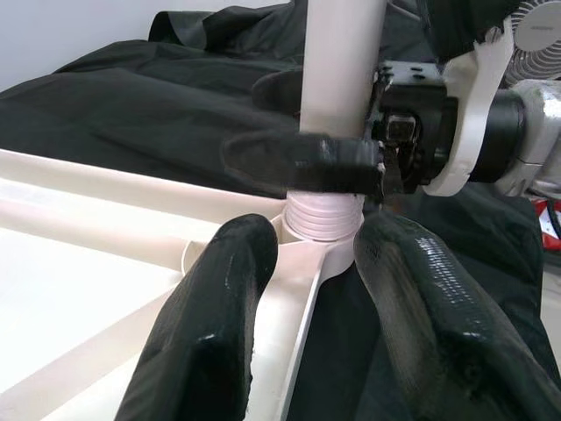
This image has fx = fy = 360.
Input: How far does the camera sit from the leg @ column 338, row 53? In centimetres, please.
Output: 15.5 centimetres or so.
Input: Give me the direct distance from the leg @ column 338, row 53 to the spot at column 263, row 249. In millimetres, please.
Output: Best guess: 106 millimetres.
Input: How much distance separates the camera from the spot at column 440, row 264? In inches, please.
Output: 2.6 inches, roughly.
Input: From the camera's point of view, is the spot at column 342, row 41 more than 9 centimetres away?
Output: Yes.
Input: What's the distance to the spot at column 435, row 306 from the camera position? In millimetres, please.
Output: Roughly 60 millimetres from the viewpoint.
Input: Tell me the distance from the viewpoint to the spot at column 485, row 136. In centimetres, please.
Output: About 16.7 centimetres.
